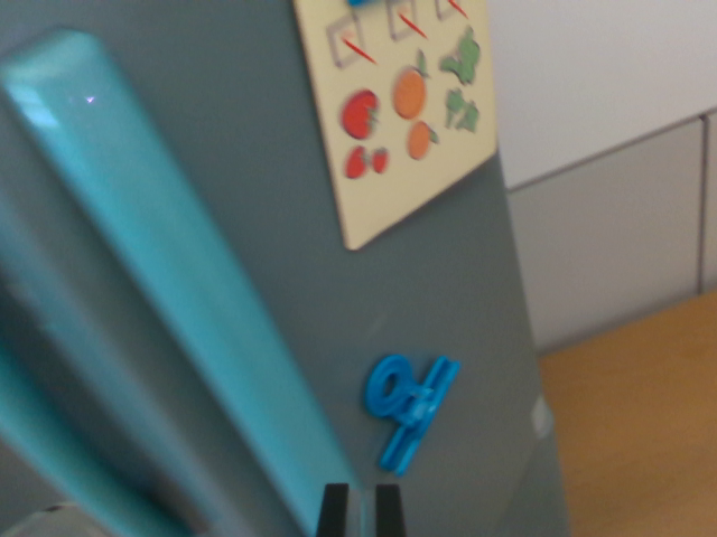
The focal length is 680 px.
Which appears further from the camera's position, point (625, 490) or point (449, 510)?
point (625, 490)

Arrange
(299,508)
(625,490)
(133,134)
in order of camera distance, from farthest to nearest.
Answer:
(625,490) → (299,508) → (133,134)

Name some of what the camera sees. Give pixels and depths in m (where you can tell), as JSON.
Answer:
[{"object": "long turquoise handle", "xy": [168, 280], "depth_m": 0.153}, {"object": "cream card", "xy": [392, 112], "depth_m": 0.221}, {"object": "grey fridge door", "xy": [224, 224]}, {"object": "pale wall", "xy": [605, 78], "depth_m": 0.535}, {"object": "blue clip magnet", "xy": [409, 408], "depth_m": 0.264}]

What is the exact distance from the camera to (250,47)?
180 mm

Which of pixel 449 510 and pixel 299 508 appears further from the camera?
pixel 449 510

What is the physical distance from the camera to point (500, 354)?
32.0cm

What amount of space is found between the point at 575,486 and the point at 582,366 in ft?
0.421

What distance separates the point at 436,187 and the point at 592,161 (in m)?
0.373

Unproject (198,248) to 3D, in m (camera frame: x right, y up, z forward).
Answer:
(-0.037, 0.006, 0.153)

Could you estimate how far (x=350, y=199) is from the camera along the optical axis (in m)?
0.219

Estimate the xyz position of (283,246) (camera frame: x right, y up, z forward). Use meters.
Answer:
(-0.024, 0.009, 0.205)

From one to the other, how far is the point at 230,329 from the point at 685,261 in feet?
1.896

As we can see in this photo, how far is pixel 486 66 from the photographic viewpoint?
0.247 metres

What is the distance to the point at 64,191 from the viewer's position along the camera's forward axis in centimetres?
14.4

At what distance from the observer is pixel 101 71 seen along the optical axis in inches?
5.33

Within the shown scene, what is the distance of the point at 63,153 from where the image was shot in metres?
0.138

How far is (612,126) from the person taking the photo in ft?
1.833

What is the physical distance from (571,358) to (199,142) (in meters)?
0.558
